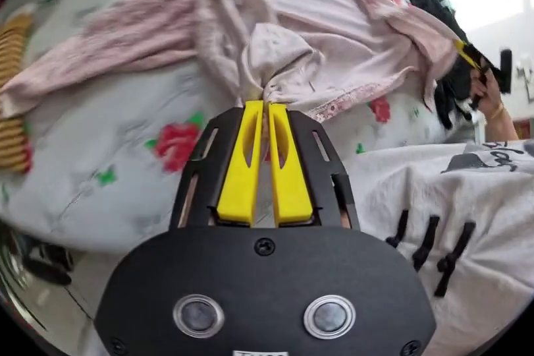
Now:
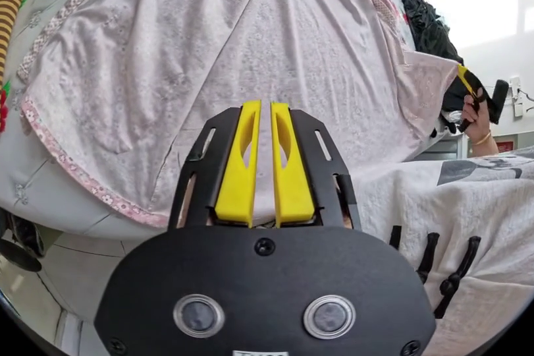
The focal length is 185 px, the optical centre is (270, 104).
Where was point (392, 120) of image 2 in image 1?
[402, 116]
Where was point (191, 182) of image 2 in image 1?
on the gripper
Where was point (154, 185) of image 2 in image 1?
hidden
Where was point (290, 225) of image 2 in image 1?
on the gripper
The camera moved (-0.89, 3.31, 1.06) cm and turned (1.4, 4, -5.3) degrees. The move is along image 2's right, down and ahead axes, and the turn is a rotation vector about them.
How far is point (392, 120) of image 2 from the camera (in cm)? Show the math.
Match in image 1: (402, 116)
Lens distortion: too large to triangulate
Depth ≈ 46.4 cm
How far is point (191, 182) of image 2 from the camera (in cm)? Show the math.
Match in image 1: it moves with the camera, so can't triangulate
Depth ≈ 7.0 cm
